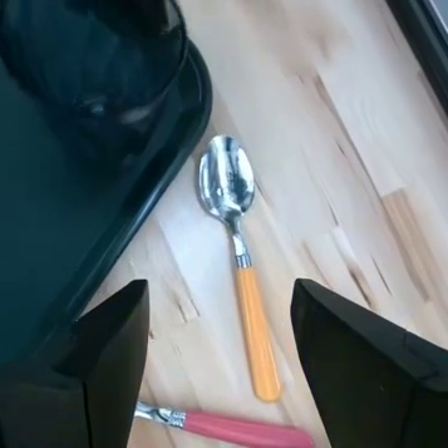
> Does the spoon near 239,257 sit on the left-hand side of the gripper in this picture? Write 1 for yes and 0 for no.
0
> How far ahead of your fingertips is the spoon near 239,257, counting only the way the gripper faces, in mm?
176 mm
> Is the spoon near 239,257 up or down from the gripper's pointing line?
down
